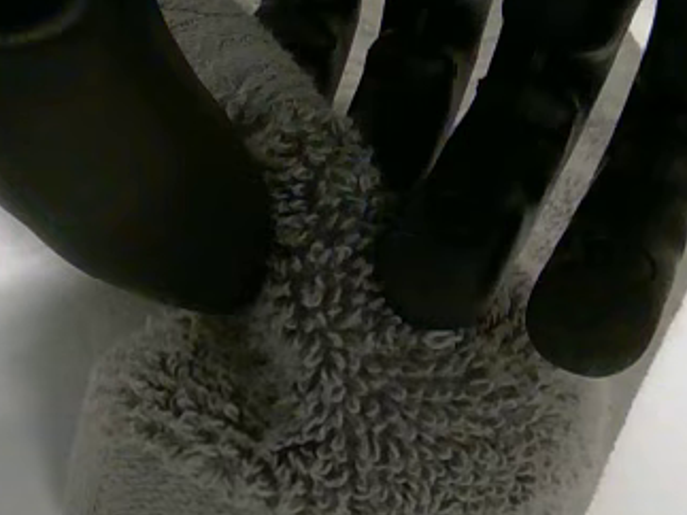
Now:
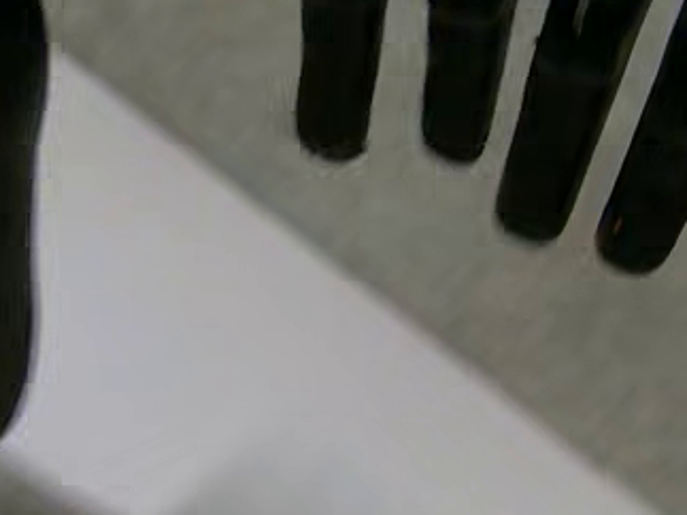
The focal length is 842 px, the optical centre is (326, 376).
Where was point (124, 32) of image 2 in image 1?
out of view
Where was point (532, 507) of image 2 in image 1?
out of view
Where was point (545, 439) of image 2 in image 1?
out of view
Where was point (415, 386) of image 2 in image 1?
out of view
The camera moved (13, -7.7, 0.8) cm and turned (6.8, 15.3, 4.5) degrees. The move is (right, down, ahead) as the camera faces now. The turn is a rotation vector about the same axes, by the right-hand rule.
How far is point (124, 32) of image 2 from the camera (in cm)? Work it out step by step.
In image 1: out of view, so can't triangulate
Depth ≈ 64.3 cm
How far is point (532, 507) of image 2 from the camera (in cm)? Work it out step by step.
In image 1: out of view, so can't triangulate
Depth ≈ 52.1 cm
